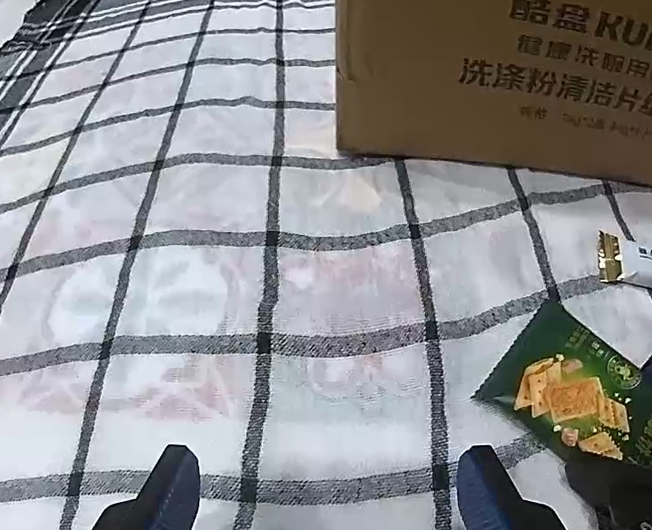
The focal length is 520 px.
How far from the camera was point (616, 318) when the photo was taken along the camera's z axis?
190mm

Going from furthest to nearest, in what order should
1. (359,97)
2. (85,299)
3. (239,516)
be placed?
1. (359,97)
2. (85,299)
3. (239,516)

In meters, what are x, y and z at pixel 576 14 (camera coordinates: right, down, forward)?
(0.100, -0.103, 0.176)

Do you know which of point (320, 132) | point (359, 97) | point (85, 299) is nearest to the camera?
point (85, 299)

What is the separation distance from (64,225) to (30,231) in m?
0.019

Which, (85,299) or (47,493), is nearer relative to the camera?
(47,493)

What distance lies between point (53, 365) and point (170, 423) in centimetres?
5.6

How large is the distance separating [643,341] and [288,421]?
5.72 inches

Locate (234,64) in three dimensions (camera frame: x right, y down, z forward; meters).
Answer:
(-0.059, -0.131, 0.317)

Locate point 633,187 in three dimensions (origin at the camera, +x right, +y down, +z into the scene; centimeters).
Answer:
(16.5, -4.5, 24.4)

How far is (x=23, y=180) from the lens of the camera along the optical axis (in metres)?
0.250

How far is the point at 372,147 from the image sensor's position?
24.4 centimetres

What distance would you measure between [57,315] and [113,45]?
25.4 centimetres

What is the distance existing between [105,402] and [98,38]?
0.322 m

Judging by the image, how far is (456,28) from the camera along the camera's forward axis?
0.190 metres

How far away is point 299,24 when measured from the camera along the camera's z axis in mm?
358

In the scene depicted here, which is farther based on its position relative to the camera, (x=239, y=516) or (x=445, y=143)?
(x=445, y=143)

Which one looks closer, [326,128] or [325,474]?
[325,474]

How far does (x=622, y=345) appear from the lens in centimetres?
18.2

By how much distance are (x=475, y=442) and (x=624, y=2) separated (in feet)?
0.594

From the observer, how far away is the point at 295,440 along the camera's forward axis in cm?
16.0

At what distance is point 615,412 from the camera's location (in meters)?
0.150

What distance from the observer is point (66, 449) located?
0.156 meters
